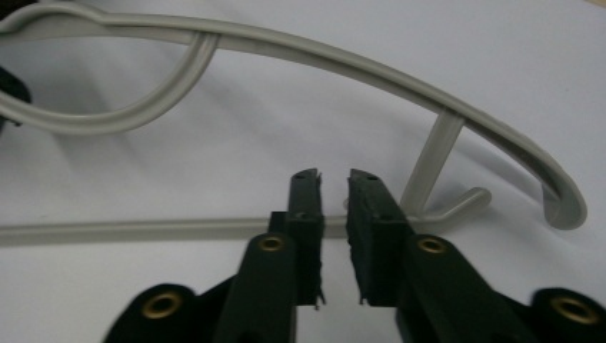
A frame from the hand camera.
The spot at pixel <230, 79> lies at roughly 21 cm from the camera.
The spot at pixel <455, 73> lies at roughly 21 cm from the camera.
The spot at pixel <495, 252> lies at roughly 14 cm from the camera.
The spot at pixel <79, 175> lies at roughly 18 cm from the camera.
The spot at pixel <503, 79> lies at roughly 20 cm from the camera.
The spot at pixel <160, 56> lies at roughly 23 cm from the camera.
